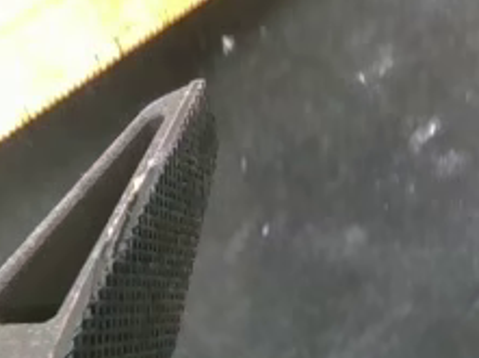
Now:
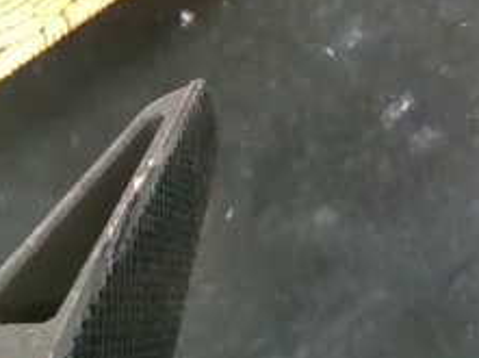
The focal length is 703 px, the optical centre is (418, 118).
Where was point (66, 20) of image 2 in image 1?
[118, 45]
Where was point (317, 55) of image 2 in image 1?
[350, 81]
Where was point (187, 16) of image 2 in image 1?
[228, 42]
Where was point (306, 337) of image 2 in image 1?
[335, 348]
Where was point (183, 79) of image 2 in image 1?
[224, 102]
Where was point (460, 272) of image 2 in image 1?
out of view
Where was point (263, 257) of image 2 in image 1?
[296, 271]
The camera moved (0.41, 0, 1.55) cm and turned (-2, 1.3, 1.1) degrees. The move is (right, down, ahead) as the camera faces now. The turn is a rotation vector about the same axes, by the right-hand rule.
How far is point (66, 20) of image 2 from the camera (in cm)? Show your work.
Same point in image 1: (118, 45)
Lens distortion: small
Without the rotation = (118, 45) rotated by (2, -1.3, -1.1) degrees = (96, 25)
Disparity in x = 96 − 66 = 30 px
Pixels from centre = 96 − 418 = -322 px
Depth = (focal length × move right − pixels from centre × move ahead) ÷ disparity = (703 × 0.41 − (-322) × 1.55) ÷ 30 = (288.23 − (-499.1)) ÷ 30 = 787.33 ÷ 30 = 26.2 cm
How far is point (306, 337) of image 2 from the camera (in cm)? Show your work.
Same point in image 1: (335, 348)
Lens distortion: small
Without the rotation = (335, 348) rotated by (2, -1.3, -1.1) degrees = (324, 323)
Disparity in x = 324 − 306 = 18 px
Pixels from centre = 324 − 418 = -94 px
Depth = (focal length × move right − pixels from centre × move ahead) ÷ disparity = (703 × 0.41 − (-94) × 1.55) ÷ 18 = (288.23 − (-145.7)) ÷ 18 = 433.93 ÷ 18 = 24.1 cm
